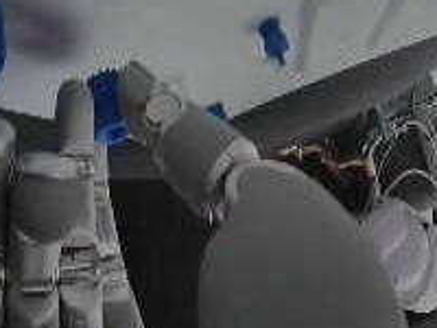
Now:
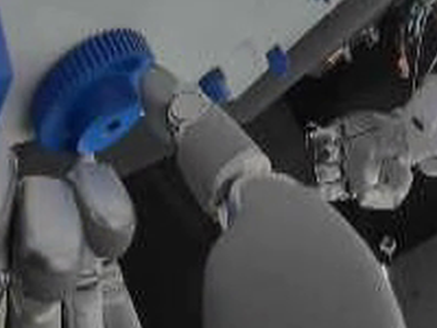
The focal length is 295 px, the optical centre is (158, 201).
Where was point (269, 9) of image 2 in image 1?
[212, 48]
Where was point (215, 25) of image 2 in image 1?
[131, 30]
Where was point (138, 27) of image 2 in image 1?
out of view
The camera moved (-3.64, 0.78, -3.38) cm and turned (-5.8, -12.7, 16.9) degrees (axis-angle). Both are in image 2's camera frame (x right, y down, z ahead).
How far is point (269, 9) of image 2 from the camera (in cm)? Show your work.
Same point in image 1: (212, 48)
Lens distortion: too large to triangulate
Depth ≈ 17.9 cm
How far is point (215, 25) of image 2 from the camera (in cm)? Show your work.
Same point in image 1: (131, 30)
Lens distortion: too large to triangulate
Depth ≈ 15.2 cm
